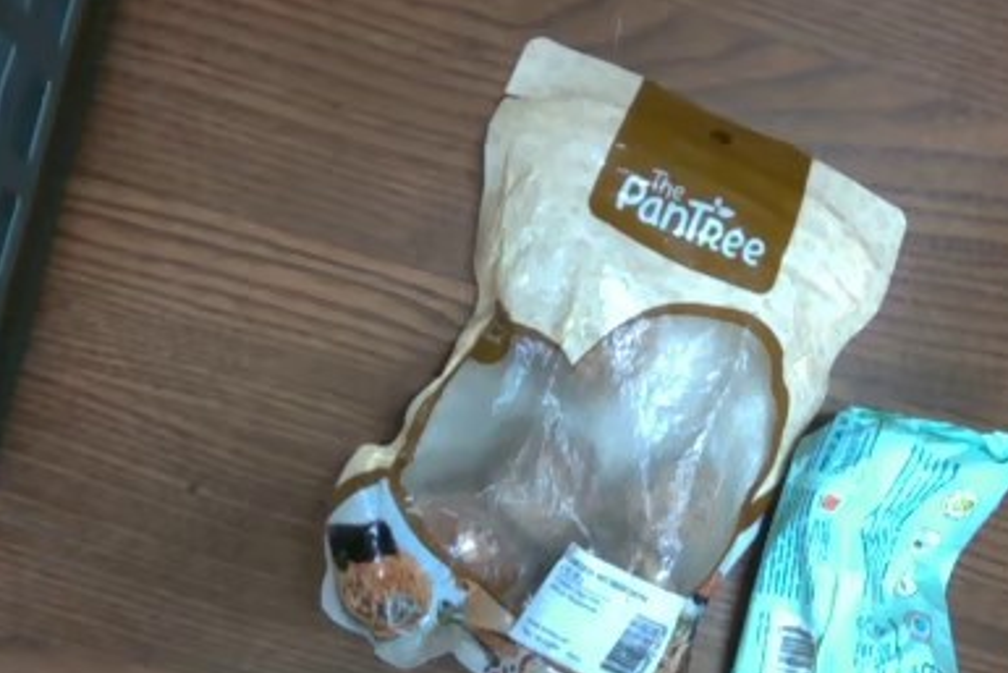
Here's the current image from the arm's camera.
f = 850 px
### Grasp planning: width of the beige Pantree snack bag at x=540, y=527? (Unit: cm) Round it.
12 cm.

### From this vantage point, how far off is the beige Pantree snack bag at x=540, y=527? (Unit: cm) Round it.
28 cm.

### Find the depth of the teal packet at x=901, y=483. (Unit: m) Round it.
0.29 m.

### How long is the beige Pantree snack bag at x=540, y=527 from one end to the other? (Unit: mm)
211 mm.

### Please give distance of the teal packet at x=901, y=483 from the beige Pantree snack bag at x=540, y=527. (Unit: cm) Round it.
12 cm.

